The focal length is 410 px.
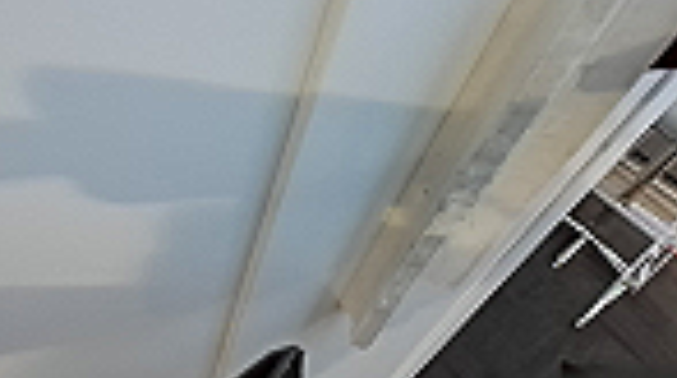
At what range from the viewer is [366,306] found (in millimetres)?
217

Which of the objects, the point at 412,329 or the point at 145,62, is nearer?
the point at 145,62

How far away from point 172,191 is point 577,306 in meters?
1.921

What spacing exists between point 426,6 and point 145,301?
5.06 inches

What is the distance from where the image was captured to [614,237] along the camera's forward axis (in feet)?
6.538

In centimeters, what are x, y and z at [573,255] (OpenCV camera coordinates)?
(111.5, 31.8, 192.9)

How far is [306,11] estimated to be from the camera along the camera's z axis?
9.8 cm

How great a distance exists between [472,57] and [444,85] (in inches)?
0.54

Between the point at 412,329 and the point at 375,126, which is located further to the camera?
the point at 412,329

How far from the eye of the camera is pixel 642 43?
17.3 centimetres

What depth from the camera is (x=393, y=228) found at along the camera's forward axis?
0.634 feet

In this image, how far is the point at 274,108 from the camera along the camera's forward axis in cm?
11.2

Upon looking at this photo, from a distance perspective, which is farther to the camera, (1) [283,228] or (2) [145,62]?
(1) [283,228]

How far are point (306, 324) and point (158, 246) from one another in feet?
0.457

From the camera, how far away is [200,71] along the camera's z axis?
93mm

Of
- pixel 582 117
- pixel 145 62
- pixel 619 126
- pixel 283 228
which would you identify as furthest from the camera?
pixel 619 126

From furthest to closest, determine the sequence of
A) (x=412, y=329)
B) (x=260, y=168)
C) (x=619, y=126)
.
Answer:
1. (x=412, y=329)
2. (x=619, y=126)
3. (x=260, y=168)

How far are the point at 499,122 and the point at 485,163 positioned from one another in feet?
0.060

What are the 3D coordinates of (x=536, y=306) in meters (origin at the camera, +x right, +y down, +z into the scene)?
(0.776, 0.461, 1.596)

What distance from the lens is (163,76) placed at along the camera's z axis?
89mm

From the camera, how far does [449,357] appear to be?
130.9 centimetres

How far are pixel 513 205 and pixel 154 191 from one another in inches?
7.67

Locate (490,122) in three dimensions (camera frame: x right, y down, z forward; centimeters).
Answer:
(5.5, -2.4, 14.7)
